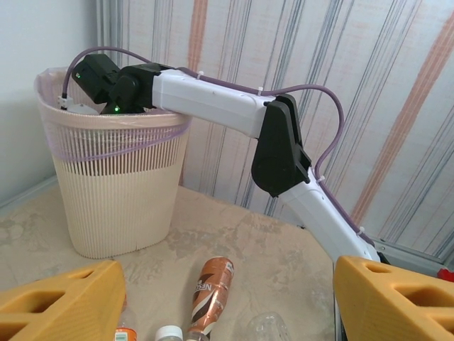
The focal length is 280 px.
How much do I need to move up or down, in my own frame, to center the gripper on the brown bottle near (209, 295)? (Unit: mm) Just the number. Positive means up.
Answer:
-310
Left or right: which way must the jaws travel to line up with the brown bottle near (209, 295)?
Answer:
left
Would you say the bin near (120, 207) is less than 700 millimetres from the gripper's fingertips? Write 1 for yes and 0 for no.
Answer:
1
Please estimate how far the brown bottle near (209, 295) lies ahead of the gripper tips along its pointing axis. (Unit: mm) Just the number.
Answer:
244
